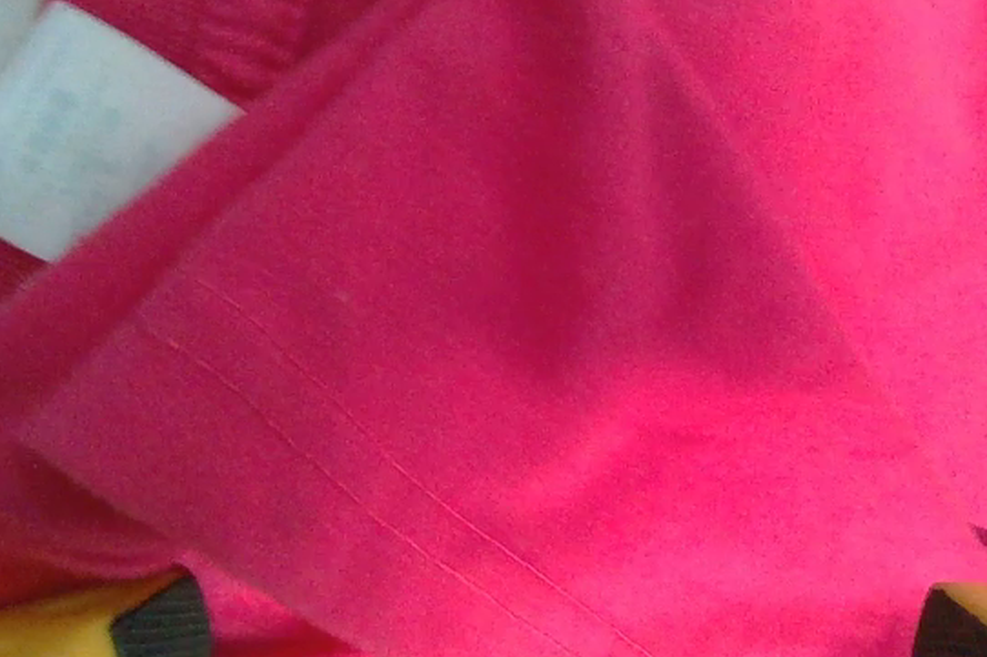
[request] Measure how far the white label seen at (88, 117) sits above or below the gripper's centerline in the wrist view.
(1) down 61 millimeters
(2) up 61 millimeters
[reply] (2) up 61 millimeters
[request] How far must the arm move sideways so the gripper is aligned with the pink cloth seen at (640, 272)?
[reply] Right 13 millimeters
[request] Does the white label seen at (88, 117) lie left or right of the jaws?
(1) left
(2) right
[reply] (1) left
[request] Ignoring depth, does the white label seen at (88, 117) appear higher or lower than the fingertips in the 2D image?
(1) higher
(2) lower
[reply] (1) higher
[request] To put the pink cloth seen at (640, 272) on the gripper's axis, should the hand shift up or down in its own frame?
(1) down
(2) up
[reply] (2) up
